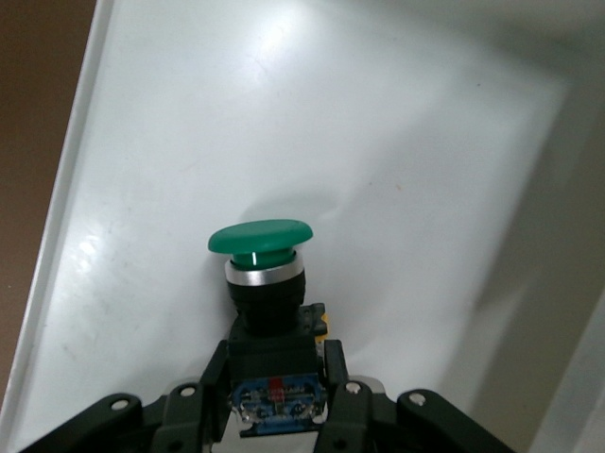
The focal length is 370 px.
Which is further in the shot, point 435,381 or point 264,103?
point 435,381

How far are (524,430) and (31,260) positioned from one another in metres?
0.248

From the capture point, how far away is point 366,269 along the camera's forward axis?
0.549 feet

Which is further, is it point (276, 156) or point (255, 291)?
point (276, 156)

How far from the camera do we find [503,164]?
0.166 meters

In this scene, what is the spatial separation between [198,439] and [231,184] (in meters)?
0.098

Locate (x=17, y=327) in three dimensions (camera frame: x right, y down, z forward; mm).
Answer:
(-124, 43, 156)

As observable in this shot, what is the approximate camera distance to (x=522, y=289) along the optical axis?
175 millimetres

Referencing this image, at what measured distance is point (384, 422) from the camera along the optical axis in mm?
107

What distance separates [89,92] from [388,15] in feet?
0.414

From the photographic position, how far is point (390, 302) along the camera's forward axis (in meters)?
0.171

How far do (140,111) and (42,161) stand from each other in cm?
4.5

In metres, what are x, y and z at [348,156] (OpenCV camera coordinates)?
(0.019, -0.031, 0.159)

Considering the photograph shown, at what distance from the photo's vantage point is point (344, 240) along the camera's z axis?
16.4 centimetres

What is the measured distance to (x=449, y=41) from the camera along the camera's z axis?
0.156m

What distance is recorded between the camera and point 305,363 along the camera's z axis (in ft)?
0.426
